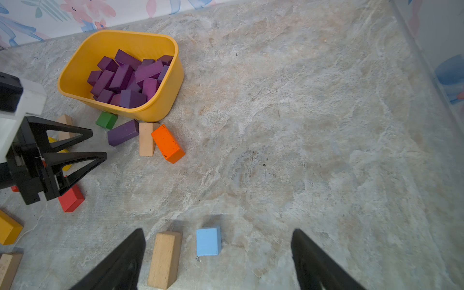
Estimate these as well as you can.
Measured left/right from the fingertips, the light blue cube sits 2.0 cm to the left.
The off-center distance of the tan bar from the gripper centerline is 8.5 cm to the left.
Looking down the gripper's axis, the fingertips are behind the tan bar by 8.2 cm.
